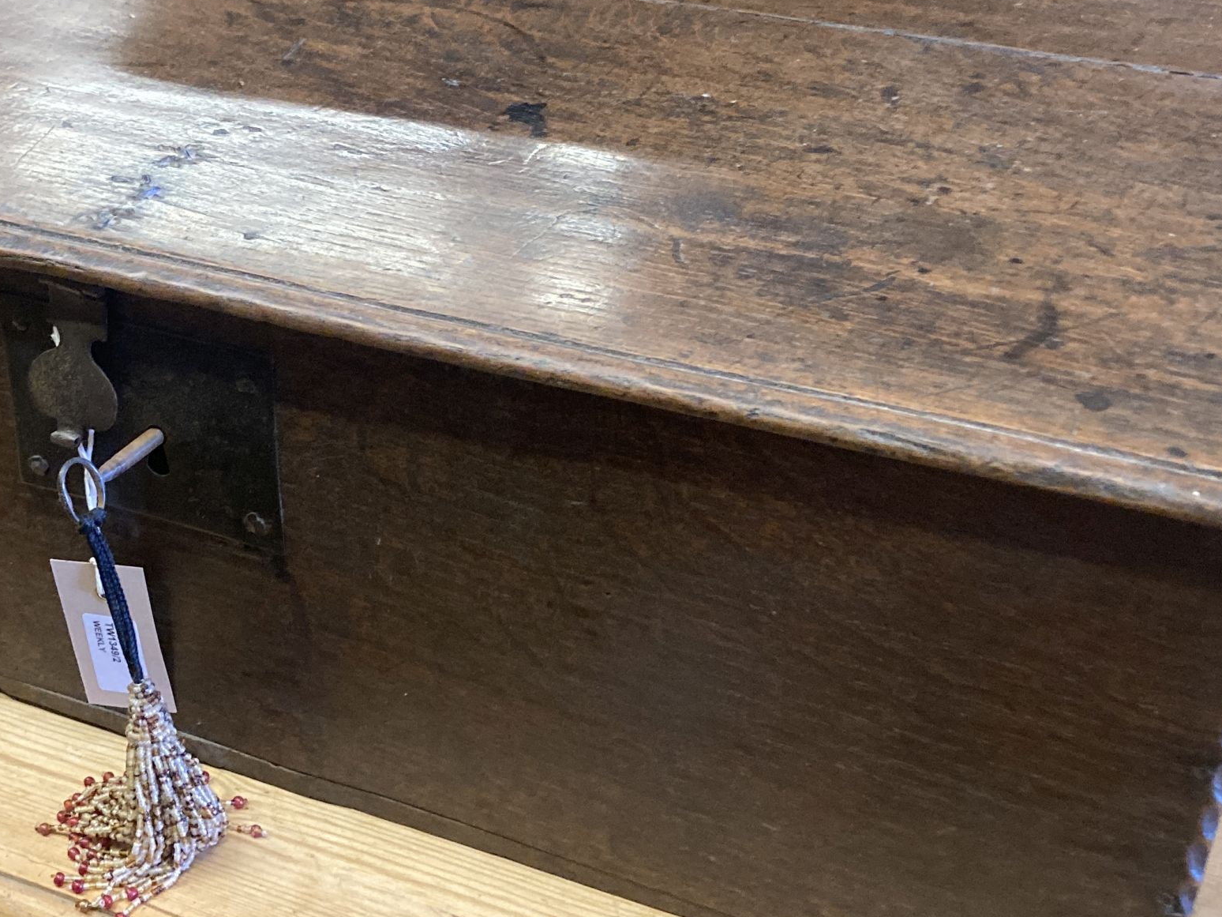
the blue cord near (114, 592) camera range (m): 0.833
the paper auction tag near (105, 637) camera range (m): 0.882
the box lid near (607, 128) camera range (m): 0.847
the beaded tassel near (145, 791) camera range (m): 0.843
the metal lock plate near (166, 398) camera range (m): 0.820
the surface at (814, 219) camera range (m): 0.791
